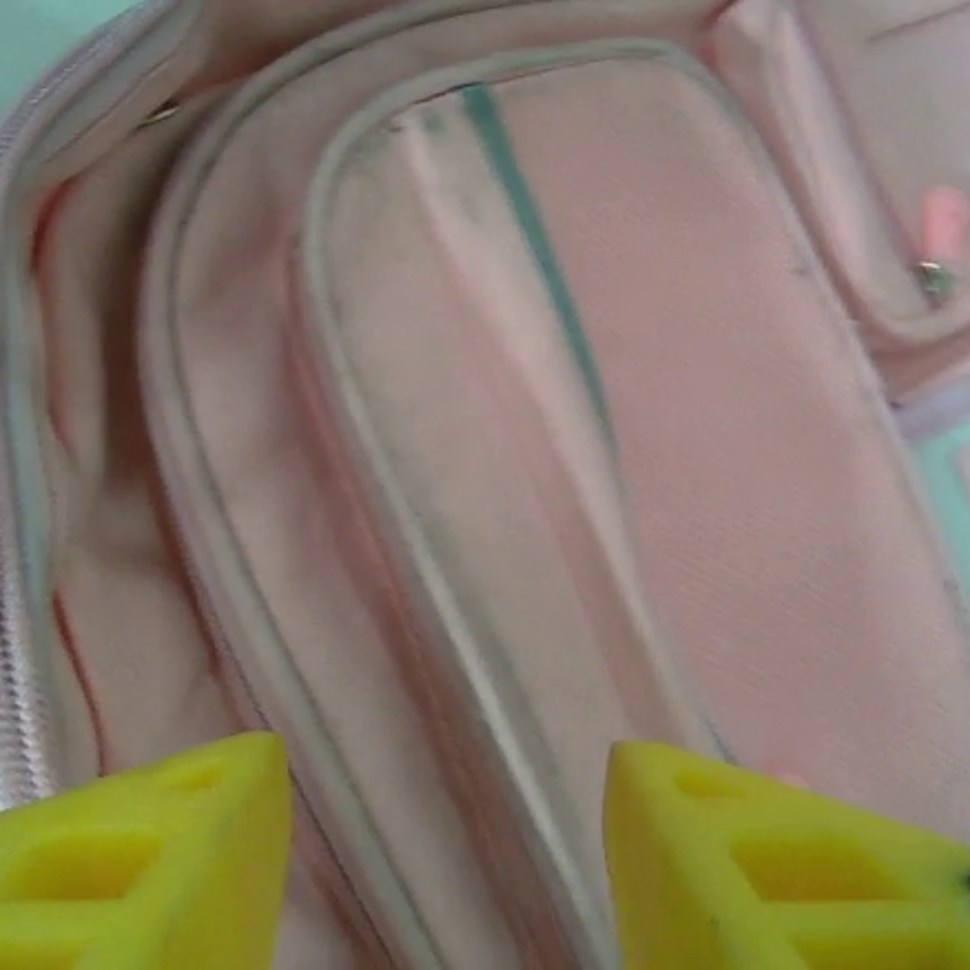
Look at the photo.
Operator: Distance from the jaw tips to the backpack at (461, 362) along the approach axis?
A. 0.06 metres
B. 0.02 metres
C. 0.10 metres
D. 0.03 metres
Robot: C.
